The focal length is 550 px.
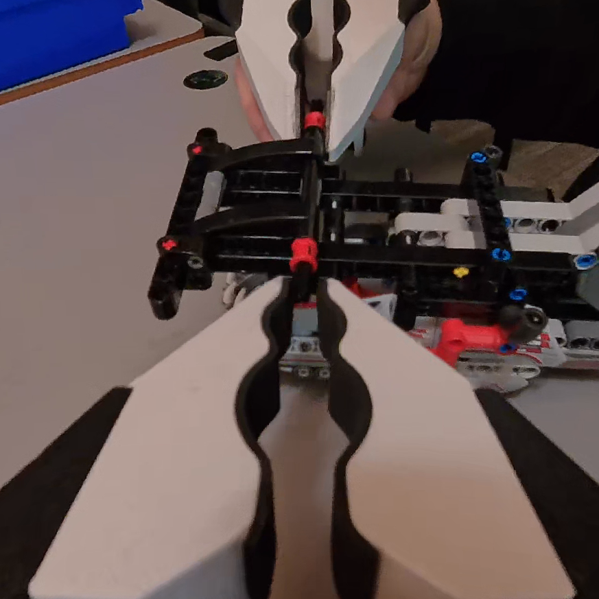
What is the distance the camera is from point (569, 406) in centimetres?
21.3

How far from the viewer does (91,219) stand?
0.326 m

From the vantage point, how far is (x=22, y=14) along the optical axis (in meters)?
0.442

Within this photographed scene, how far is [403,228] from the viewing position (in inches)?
7.18

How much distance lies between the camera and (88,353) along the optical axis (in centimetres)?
25.1

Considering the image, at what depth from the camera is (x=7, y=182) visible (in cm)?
36.2

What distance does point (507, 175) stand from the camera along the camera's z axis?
0.348 metres
